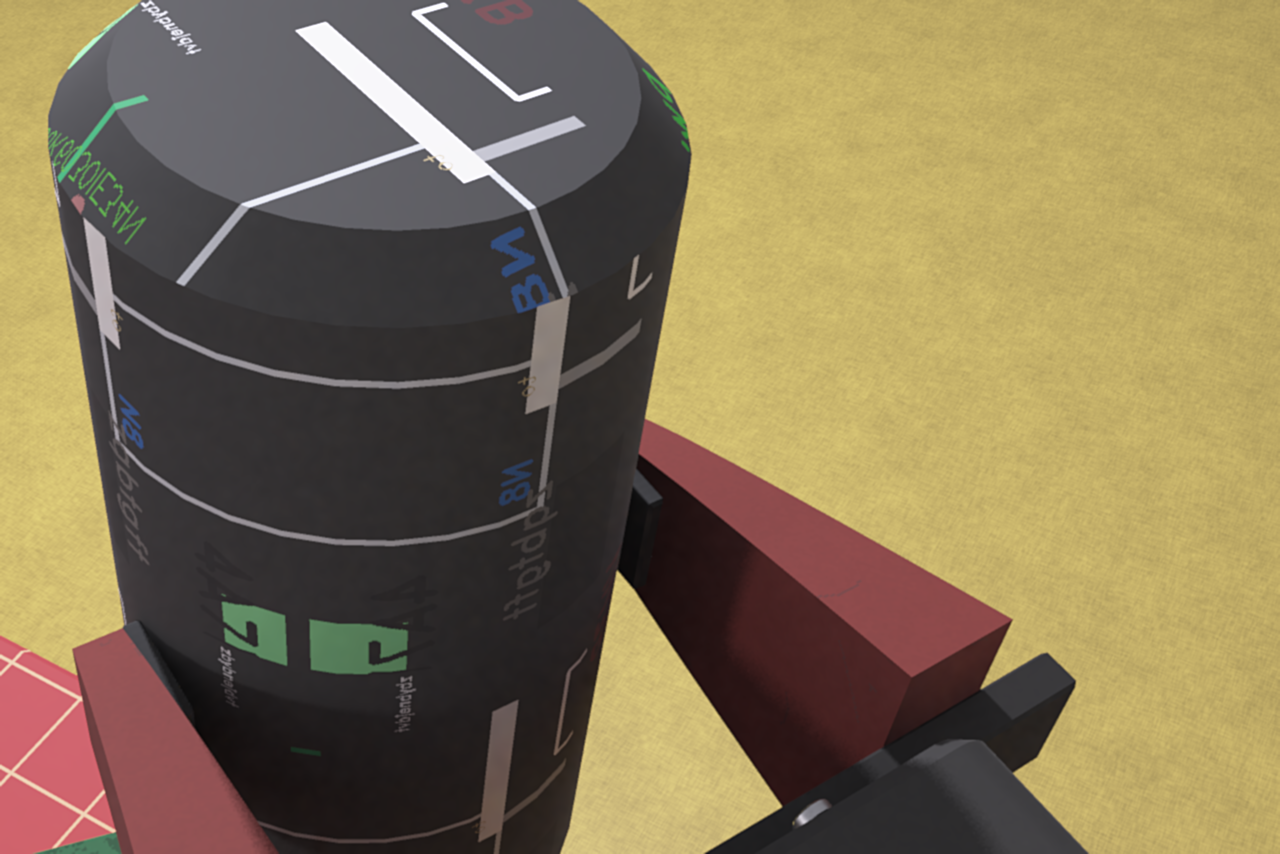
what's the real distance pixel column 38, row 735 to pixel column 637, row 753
1.109 metres
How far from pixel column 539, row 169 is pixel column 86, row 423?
1.815 metres
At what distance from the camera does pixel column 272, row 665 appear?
0.172 metres
